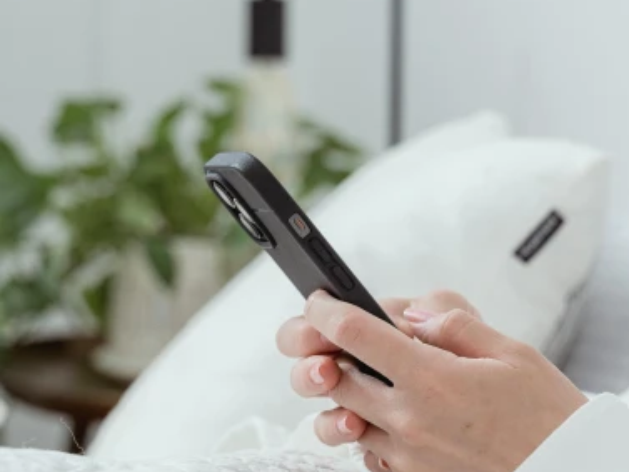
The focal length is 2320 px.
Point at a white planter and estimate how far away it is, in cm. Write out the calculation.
Pixel: (155, 304)
Edges: (99, 369), (212, 241)
Size in the image = sqrt((212 - 99)^2 + (369 - 241)^2) = 171 px
Actual size: about 18.6 cm
Depth = focal length * actual size / size in the image = 2320 * 18.6 / 171 = 252.4 cm
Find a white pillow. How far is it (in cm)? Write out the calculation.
Pixel: (392, 254)
Edges: (92, 449), (603, 159)
Size in the image = sqrt((603 - 92)^2 + (449 - 159)^2) = 588 px
Actual size: about 48.2 cm
Depth = focal length * actual size / size in the image = 2320 * 48.2 / 588 = 190.2 cm
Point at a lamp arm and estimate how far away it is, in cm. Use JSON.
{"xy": [394, 2], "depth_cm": 262.7}
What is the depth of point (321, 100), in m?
3.153
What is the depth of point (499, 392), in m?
1.449
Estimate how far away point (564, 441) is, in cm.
141.9
